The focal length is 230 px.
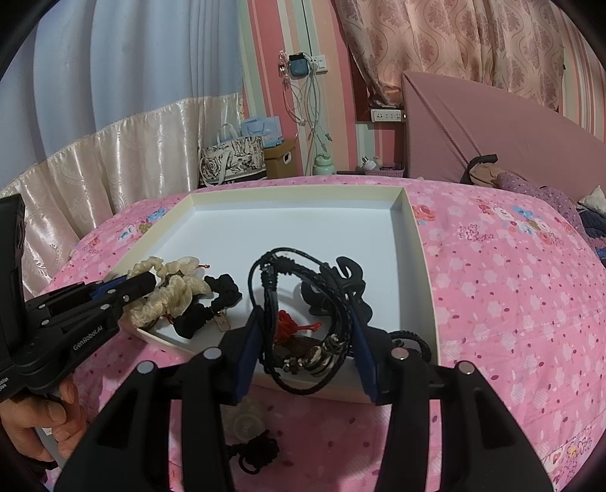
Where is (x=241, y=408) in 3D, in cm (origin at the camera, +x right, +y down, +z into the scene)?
(-3.9, 10.2, 12.0)

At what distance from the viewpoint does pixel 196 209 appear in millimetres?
355

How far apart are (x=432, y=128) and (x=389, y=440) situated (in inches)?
42.27

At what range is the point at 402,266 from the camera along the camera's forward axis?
0.662ft

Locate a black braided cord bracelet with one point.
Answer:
[303, 303]

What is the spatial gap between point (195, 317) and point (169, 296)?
26 mm

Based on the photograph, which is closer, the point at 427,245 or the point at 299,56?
the point at 427,245

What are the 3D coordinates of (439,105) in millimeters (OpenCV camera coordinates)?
(586, -618, 731)

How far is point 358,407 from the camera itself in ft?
0.37

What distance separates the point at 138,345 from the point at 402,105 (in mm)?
1156

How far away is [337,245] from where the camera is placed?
9.45 inches

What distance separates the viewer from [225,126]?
0.87 meters

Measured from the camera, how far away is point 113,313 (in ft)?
0.33

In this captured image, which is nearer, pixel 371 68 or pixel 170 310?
pixel 170 310

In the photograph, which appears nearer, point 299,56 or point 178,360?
point 178,360

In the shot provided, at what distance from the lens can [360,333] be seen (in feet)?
0.30

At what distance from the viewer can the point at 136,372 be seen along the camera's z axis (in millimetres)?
57

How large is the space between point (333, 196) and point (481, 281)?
0.658 feet
